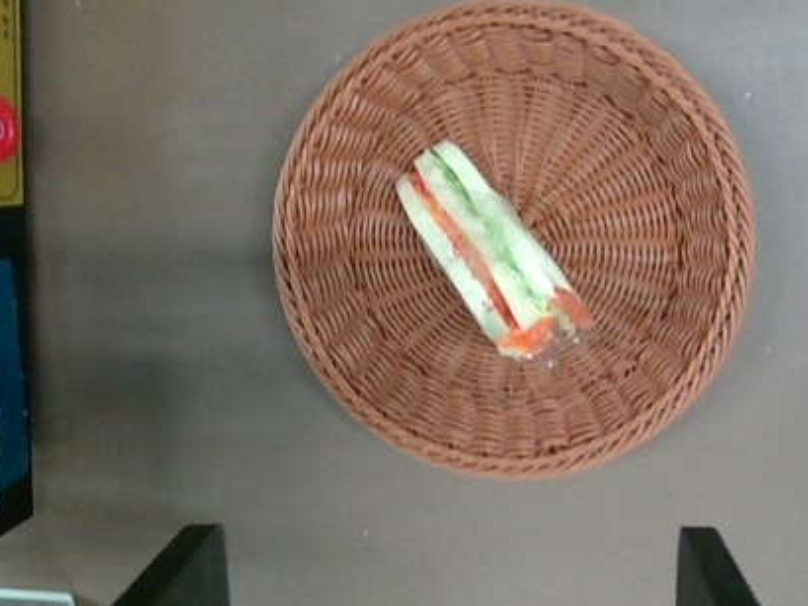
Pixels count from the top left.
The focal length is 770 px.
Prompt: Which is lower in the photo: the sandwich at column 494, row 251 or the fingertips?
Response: In the photo, the fingertips appear lower than the sandwich at column 494, row 251.

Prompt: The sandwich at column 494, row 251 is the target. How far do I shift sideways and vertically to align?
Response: Adjust 0.2 cm to the right and 3.1 cm up.

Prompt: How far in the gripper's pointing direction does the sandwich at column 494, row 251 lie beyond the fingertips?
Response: 26.8 cm ahead.

